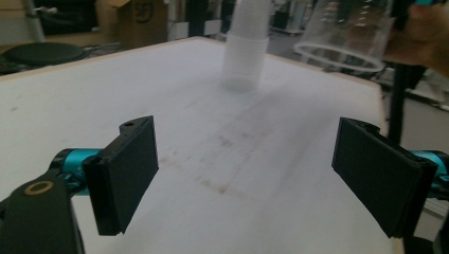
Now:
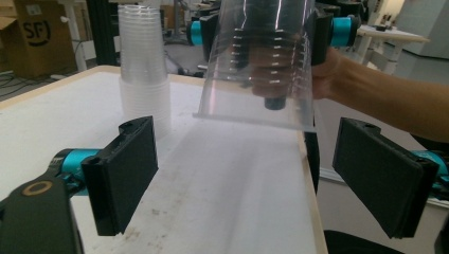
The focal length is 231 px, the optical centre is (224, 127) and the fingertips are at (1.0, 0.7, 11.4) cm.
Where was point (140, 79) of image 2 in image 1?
[245, 34]
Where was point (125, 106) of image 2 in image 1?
[226, 59]
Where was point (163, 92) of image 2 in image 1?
[261, 49]
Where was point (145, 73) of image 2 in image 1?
[250, 29]
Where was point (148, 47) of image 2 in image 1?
[257, 6]
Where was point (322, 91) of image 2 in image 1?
[421, 56]
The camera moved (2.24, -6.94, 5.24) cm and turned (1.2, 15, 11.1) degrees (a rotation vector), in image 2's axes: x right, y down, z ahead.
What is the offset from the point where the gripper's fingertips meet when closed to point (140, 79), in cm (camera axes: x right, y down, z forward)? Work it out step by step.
In image 1: (245, 34)
Lens distortion: small
With the camera's turn undone = (245, 34) rotated by (-1.2, -15, -11.1) degrees = (166, 41)
Shift in y = 41 - 79 = -38 px
Pixels from centre = 41 - 127 = -86 px
Depth = (focal length · move down - pixels from centre · move ahead) / shift = (231 · (-6.94) - (-86) · 5.24) / (-38) = (-1603.14 - (-450.64)) / (-38) = -1152.5 / (-38) = 30.3 cm
Right of the camera = (x - centre x) · depth / focal length = (140 - 224) · 30.3 / 231 = -11.0 cm
Down from the camera = (y - centre y) · depth / focal length = (79 - 127) · 30.3 / 231 = -6.3 cm
Offset = (right, down, depth) - fingertips = (-11.0, -6.3, 30.3) - (1.0, 0.7, 11.4) = (-12.0, -7.0, 18.9) cm
Between the fingers? no
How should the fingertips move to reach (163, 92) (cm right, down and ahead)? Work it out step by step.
In image 1: (261, 49)
Lens distortion: small
With the camera's turn undone = (261, 49) rotated by (-1.2, -15, -11.1) degrees = (185, 55)
Shift in y = 55 - 92 = -37 px
Pixels from centre = 55 - 127 = -72 px
Depth = (focal length · move down - pixels from centre · move ahead) / shift = (231 · (-6.94) - (-72) · 5.24) / (-37) = (-1603.14 - (-377.28)) / (-37) = -1225.86 / (-37) = 33.1 cm
Right of the camera = (x - centre x) · depth / focal length = (163 - 224) · 33.1 / 231 = -8.7 cm
Down from the camera = (y - centre y) · depth / focal length = (92 - 127) · 33.1 / 231 = -5.0 cm
Offset = (right, down, depth) - fingertips = (-8.7, -5.0, 33.1) - (1.0, 0.7, 11.4) = (-9.7, -5.7, 21.7) cm
Between the fingers? no
